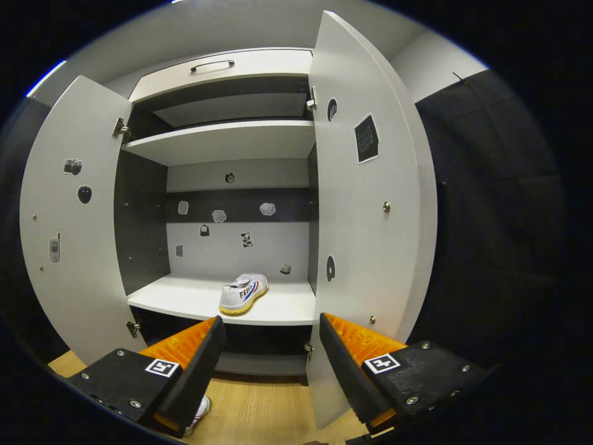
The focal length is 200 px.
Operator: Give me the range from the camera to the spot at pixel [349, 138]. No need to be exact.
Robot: The spot at pixel [349, 138] sits about 0.19 metres away.
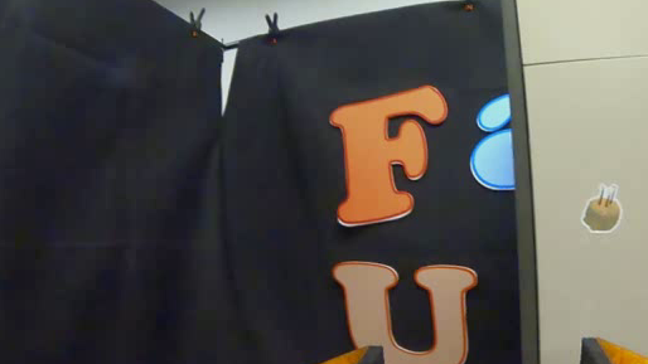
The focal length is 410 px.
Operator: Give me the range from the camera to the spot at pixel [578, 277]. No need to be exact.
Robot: The spot at pixel [578, 277] sits about 0.32 metres away.
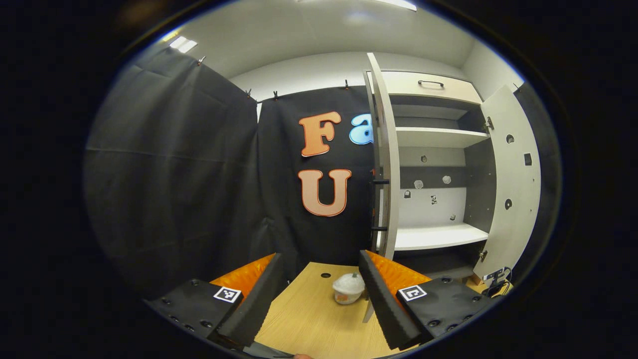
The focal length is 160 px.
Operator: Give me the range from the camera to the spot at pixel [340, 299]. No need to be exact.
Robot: The spot at pixel [340, 299] sits about 0.44 metres away.
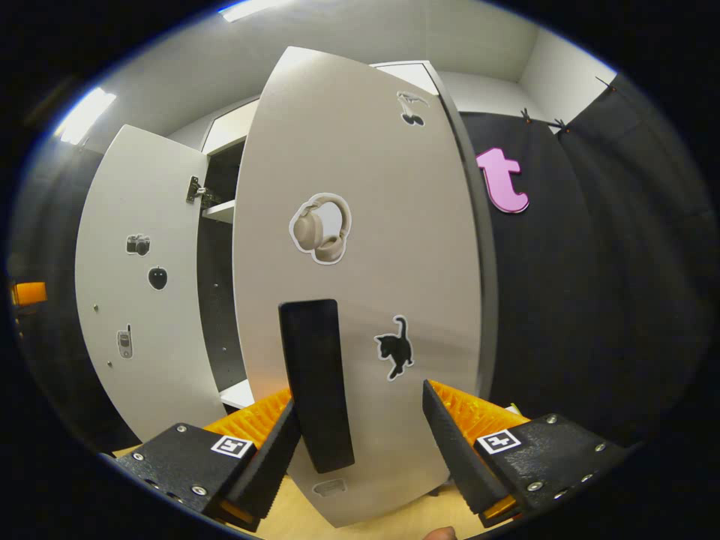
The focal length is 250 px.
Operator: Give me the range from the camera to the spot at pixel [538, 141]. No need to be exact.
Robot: The spot at pixel [538, 141] sits about 0.56 metres away.
